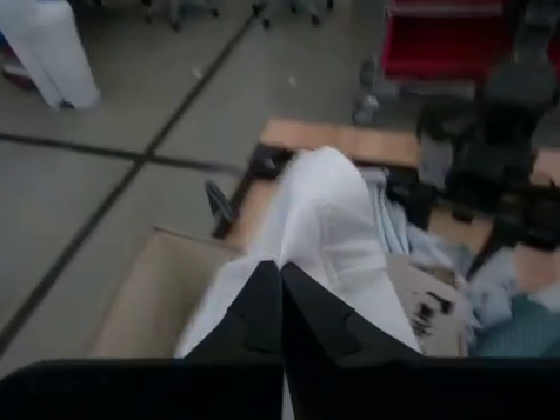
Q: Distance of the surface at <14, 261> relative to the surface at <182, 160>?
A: 0.93 meters
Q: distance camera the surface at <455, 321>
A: 0.32 meters
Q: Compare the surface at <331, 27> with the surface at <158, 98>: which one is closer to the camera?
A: the surface at <158, 98>
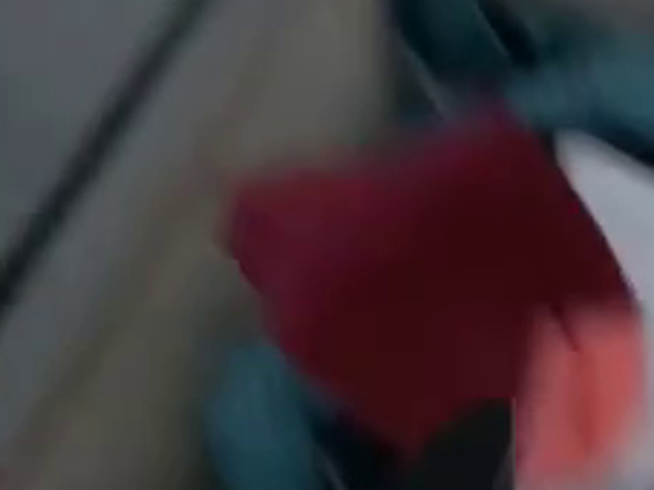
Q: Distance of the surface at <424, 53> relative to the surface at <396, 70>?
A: 0.02 meters
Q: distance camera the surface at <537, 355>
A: 0.22 meters
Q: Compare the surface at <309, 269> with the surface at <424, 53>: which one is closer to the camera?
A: the surface at <309, 269>
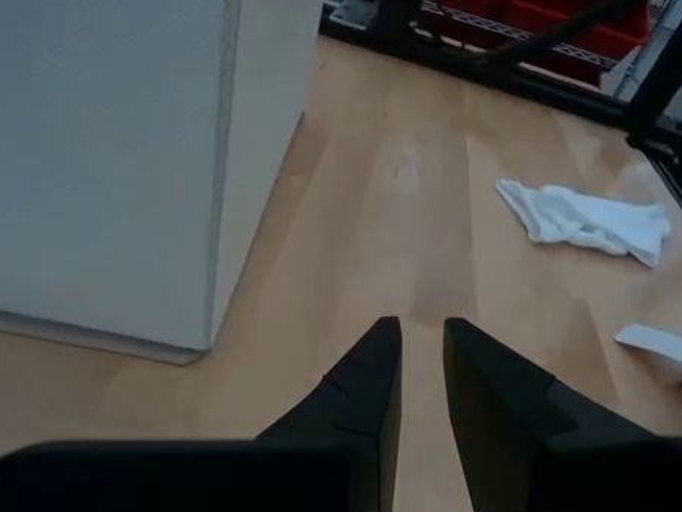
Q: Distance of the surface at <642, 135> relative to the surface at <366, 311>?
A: 0.56 meters
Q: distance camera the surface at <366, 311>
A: 0.27 meters
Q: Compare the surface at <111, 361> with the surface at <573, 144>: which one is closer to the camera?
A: the surface at <111, 361>
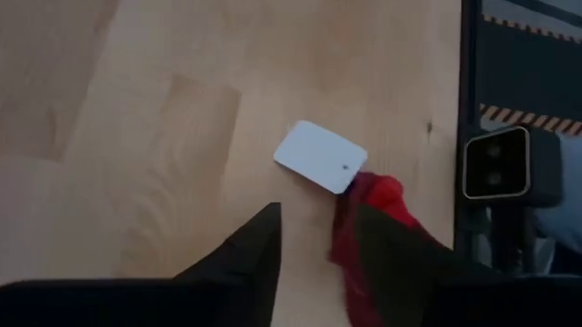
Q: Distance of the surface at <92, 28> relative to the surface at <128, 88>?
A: 0.04 meters
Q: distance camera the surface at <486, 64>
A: 0.24 meters
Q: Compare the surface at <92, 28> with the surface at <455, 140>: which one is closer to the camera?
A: the surface at <92, 28>
